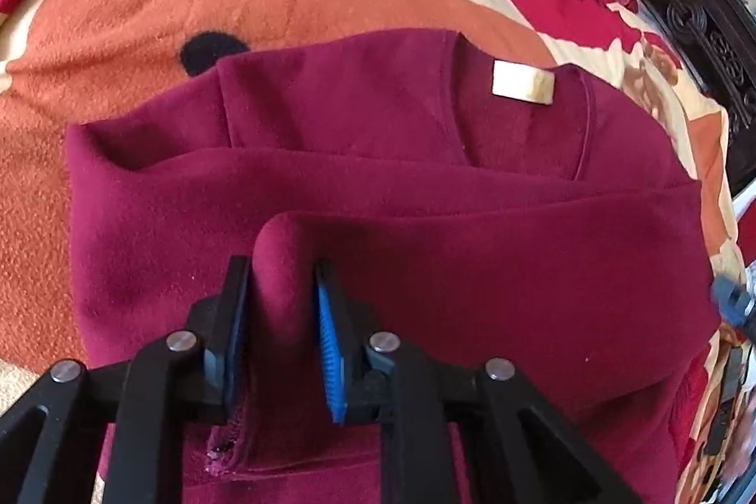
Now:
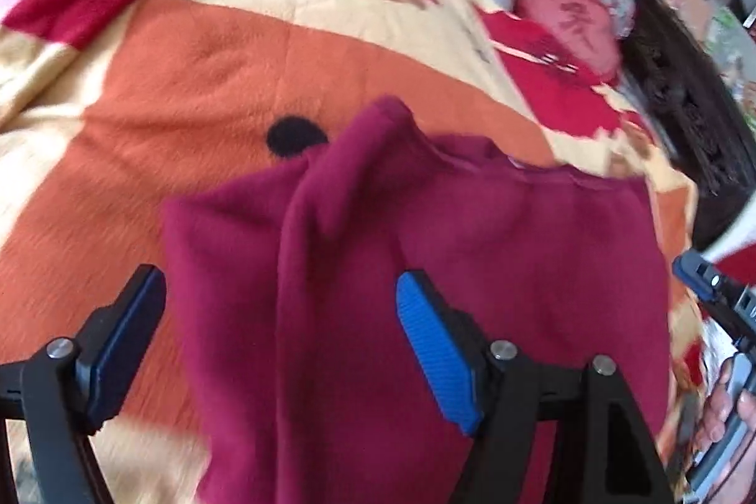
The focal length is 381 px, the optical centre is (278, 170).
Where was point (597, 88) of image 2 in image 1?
[609, 5]
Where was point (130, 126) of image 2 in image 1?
[47, 70]
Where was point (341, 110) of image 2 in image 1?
[266, 18]
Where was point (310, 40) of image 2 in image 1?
out of view
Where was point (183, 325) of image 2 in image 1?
[72, 262]
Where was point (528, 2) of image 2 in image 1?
out of view
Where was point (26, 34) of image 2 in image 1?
out of view
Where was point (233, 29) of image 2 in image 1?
out of view
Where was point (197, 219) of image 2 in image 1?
[90, 148]
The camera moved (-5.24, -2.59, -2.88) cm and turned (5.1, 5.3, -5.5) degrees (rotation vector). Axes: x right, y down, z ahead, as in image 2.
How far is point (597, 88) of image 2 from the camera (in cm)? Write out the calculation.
Match in image 1: (609, 5)
Lens distortion: too large to triangulate
Depth by eye ≈ 42.0 cm
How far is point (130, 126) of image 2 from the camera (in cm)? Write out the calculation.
Match in image 1: (47, 70)
Lens distortion: too large to triangulate
Depth by eye ≈ 18.9 cm
